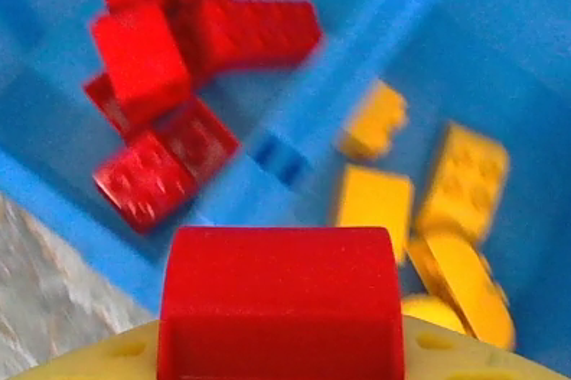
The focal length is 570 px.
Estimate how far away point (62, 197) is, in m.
0.23
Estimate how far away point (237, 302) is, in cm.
6.6
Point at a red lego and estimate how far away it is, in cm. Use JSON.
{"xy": [281, 372], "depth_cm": 6.7}
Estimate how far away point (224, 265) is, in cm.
7.0
